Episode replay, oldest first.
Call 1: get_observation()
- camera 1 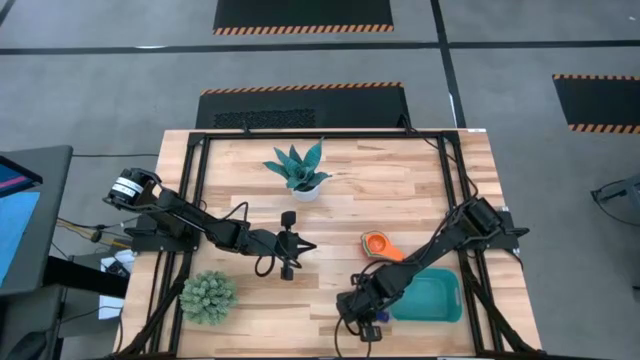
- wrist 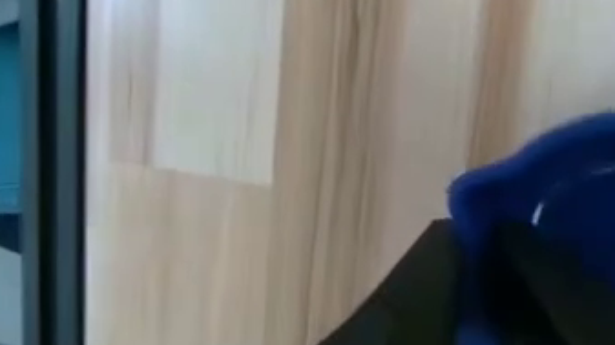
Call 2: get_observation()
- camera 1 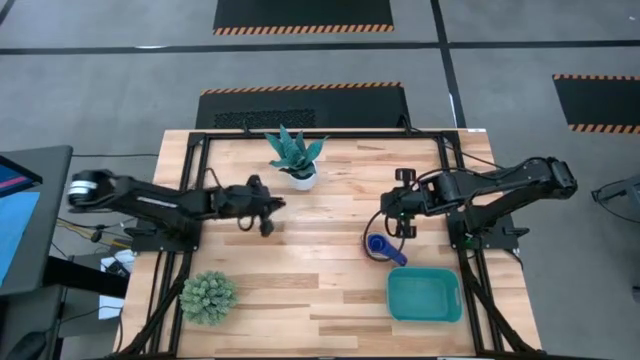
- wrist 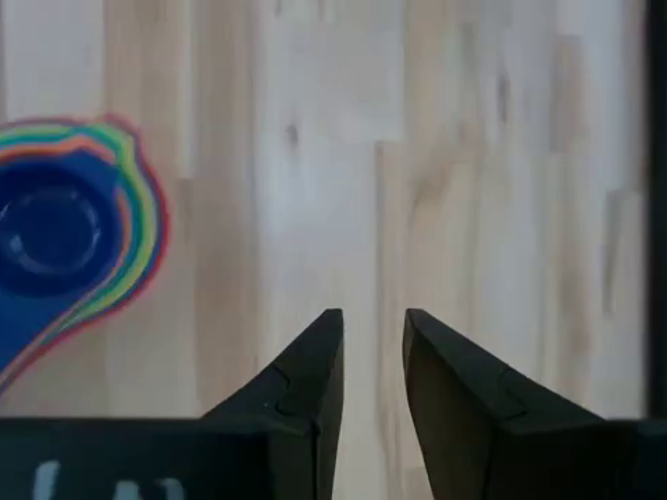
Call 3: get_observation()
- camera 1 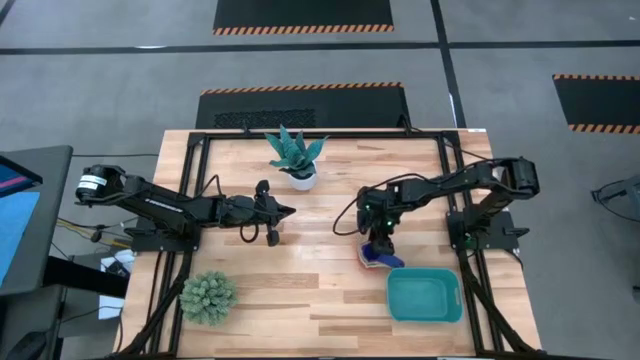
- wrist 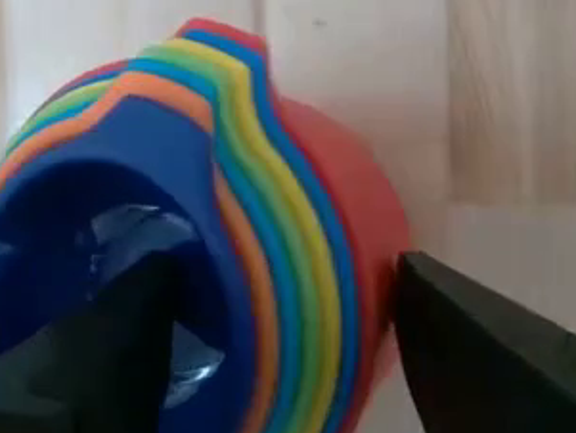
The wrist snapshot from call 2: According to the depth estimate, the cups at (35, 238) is 16.9 centimeters from the camera.
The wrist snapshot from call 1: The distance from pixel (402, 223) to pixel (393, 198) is 0.6 centimeters.
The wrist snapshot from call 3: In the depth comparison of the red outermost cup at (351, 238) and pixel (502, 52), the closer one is the red outermost cup at (351, 238).
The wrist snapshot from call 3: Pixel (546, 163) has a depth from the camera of 12.5 centimeters.
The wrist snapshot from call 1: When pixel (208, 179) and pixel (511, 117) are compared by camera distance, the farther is pixel (208, 179).
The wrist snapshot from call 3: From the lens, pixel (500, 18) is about 12.4 centimeters away.
